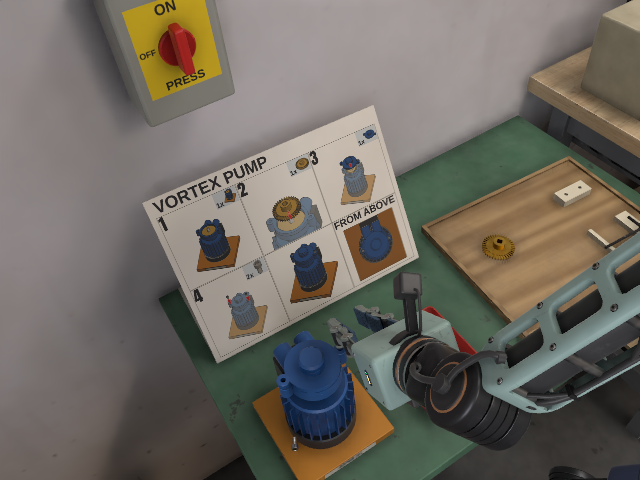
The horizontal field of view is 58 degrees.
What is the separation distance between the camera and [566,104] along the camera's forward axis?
4.084 feet

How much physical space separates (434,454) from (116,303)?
60.5 cm

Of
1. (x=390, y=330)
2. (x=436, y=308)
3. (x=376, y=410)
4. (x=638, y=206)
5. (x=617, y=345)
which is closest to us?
(x=617, y=345)

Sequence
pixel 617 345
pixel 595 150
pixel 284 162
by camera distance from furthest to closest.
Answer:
pixel 595 150, pixel 284 162, pixel 617 345

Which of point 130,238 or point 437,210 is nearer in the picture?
point 130,238

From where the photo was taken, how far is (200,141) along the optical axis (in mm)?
928

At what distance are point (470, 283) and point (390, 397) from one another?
0.522 m

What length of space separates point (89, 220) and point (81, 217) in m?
0.014

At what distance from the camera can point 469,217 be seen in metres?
1.148

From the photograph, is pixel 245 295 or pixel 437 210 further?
pixel 437 210

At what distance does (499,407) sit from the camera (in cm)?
46.2

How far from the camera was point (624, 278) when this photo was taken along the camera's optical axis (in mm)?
395

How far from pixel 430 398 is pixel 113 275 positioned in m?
0.685

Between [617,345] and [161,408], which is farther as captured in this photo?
[161,408]

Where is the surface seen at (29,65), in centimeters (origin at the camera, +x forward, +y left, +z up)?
(71.8, 36.0, 21.7)

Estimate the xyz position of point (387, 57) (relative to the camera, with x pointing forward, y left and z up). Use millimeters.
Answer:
(1036, -121, 327)

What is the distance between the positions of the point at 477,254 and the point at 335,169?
320 mm

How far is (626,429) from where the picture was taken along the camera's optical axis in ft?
5.427

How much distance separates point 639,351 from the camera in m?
0.400

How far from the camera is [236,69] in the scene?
34.72 inches

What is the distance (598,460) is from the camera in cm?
160.4

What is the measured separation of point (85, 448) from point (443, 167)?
0.995 m

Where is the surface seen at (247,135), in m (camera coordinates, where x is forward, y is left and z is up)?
(0.972, 0.122, 0.176)
